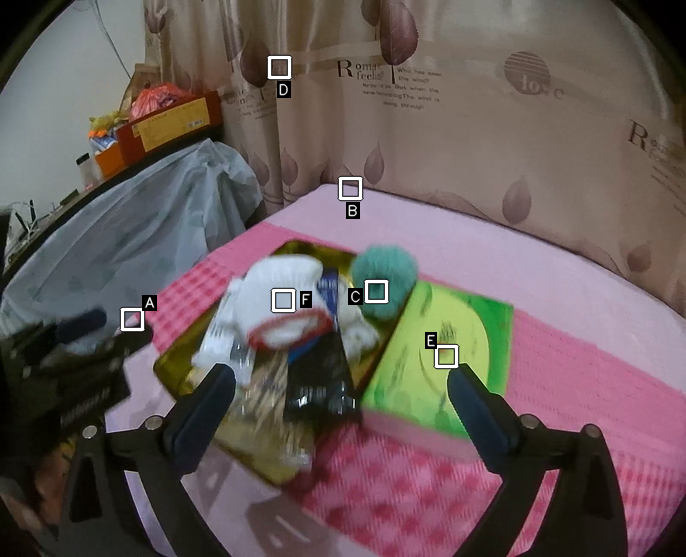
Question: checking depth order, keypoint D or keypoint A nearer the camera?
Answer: keypoint A

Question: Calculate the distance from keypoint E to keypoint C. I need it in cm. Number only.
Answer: 11.4

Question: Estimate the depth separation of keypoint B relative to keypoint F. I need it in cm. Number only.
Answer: 38.3

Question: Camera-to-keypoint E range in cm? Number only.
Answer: 17.2

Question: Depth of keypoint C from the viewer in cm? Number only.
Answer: 27.0

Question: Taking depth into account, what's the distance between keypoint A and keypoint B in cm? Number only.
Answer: 51.4

